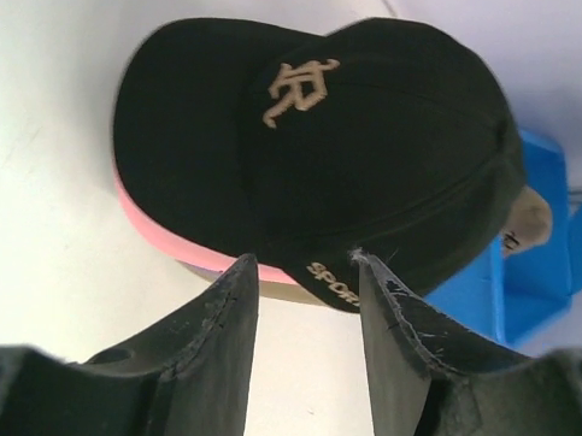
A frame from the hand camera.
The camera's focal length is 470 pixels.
Point column 209, row 267 — depth (meters)? Roughly is fine.
0.31
What distance separates the black hat at column 323, row 149 from the camera (meters)? Roughly is fine.
0.24
Please tell me the depth of point column 128, row 240 as seen from the camera. I need it in meters. Roughly is fine.
0.36
